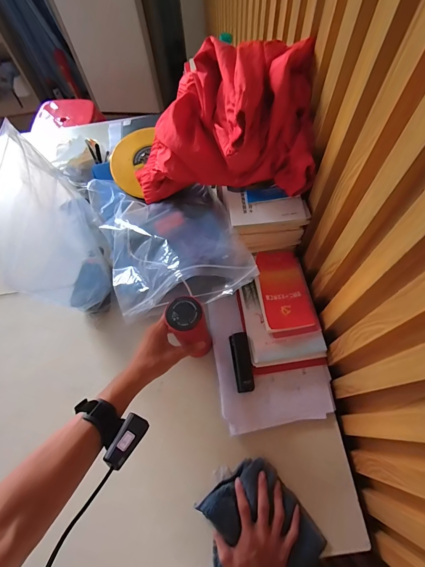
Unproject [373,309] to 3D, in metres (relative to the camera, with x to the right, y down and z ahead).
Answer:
(0.232, 0.038, 0.435)

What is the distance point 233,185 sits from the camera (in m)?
0.621

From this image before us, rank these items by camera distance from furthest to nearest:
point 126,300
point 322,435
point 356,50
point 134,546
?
1. point 134,546
2. point 322,435
3. point 126,300
4. point 356,50

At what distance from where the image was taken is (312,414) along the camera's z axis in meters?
0.611

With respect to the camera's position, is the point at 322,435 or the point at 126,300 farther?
the point at 322,435

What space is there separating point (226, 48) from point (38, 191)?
41.4 centimetres

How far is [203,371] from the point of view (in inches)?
30.74

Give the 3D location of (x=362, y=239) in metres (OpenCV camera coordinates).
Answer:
(0.212, -0.062, 0.428)

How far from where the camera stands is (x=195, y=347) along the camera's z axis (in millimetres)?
550

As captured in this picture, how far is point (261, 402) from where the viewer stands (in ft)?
2.021

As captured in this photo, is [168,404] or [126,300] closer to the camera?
[126,300]

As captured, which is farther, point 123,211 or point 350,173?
point 123,211

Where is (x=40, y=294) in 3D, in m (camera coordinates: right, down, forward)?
(-0.435, 0.028, 0.765)

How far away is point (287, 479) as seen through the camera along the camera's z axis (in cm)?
58.6

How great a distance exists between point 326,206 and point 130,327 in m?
0.523

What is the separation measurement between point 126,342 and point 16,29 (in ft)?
7.860

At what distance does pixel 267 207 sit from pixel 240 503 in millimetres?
545

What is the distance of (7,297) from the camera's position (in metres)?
0.809

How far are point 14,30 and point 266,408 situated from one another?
270.9 cm

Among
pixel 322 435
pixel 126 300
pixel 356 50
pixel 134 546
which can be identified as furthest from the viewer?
pixel 134 546

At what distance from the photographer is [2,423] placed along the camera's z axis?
0.647 meters

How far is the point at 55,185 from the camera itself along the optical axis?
1.821 feet

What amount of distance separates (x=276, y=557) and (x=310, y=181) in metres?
0.643
